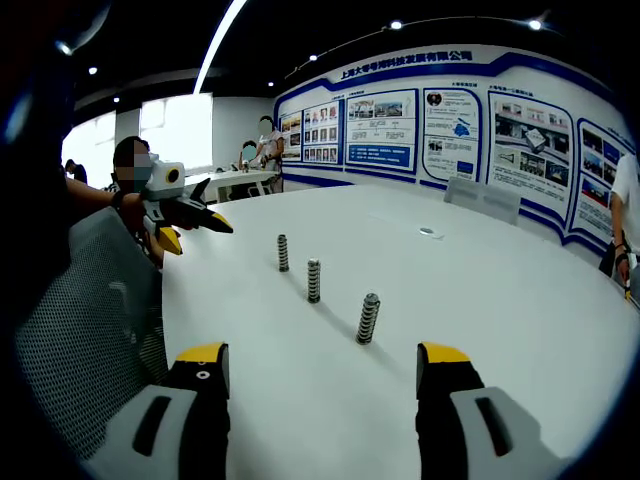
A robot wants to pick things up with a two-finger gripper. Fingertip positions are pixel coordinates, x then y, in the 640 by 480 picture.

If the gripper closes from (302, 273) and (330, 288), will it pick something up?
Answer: Yes

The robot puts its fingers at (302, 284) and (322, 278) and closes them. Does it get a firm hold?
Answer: Yes

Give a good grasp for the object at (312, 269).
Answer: [[295, 277], [333, 286]]

